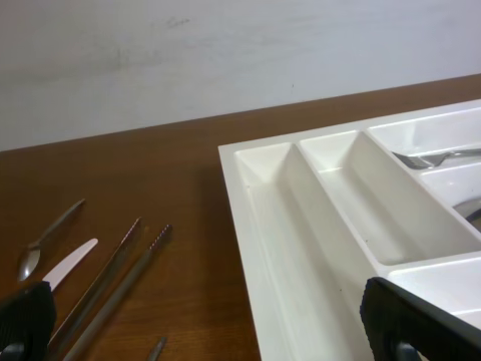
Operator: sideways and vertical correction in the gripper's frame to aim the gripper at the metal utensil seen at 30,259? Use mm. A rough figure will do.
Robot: 199 millimeters to the left and 162 millimeters down
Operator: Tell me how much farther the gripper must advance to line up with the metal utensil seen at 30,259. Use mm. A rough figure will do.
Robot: About 212 millimeters
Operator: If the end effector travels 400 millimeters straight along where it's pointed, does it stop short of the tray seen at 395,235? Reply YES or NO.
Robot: NO
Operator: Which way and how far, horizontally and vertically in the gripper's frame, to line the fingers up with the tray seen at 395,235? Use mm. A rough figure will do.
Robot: 180 millimeters to the right and 114 millimeters down
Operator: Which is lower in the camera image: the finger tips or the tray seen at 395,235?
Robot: The finger tips
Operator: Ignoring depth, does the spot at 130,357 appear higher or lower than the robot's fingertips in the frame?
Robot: Lower
